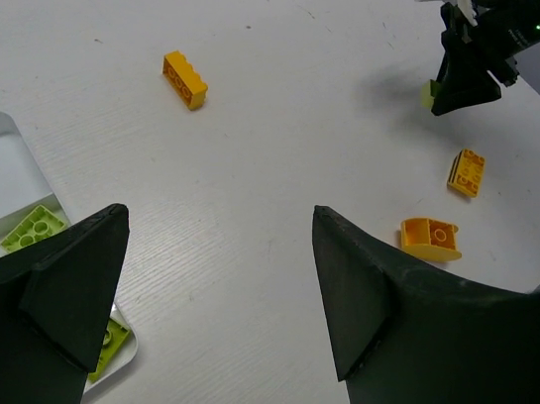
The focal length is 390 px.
Is the orange printed lego at pixel 178,71's pixel column index in the image lower than the orange-yellow lego at pixel 428,240's?

yes

Would an arrow drawn from the gripper pointing toward the orange-yellow lego at pixel 428,240 aim to the right or left?

right

Which way would a fan aimed from the lime green lego at pixel 40,225 at the orange printed lego at pixel 178,71 push the air, right or left as seen by the camera?

right

If you ran np.fliplr on the photo, which side would the lime green lego at pixel 40,225 appear on, right or left?

right

